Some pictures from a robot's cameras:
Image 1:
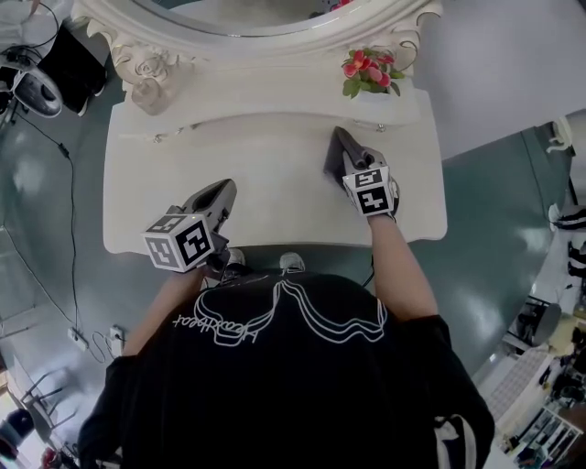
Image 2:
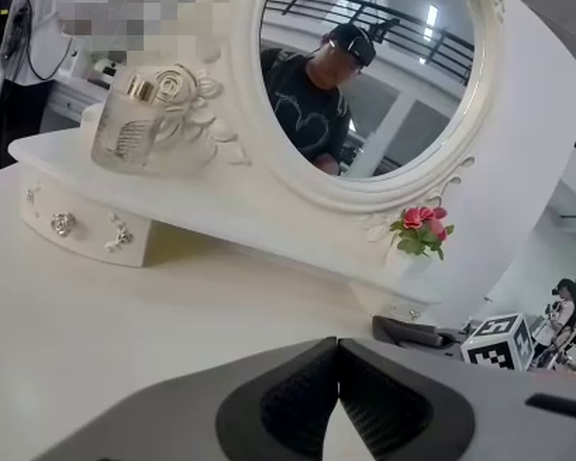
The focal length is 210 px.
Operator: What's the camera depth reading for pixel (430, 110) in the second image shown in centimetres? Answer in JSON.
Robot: {"estimate_cm": 223.7}
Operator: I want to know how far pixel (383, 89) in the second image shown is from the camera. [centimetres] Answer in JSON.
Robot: {"estimate_cm": 246.7}
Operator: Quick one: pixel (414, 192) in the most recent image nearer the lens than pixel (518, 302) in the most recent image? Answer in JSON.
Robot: {"estimate": true}
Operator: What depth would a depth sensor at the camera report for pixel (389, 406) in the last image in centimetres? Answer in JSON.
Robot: {"estimate_cm": 5.7}
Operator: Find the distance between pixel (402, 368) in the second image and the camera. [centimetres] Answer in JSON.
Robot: {"estimate_cm": 6.0}
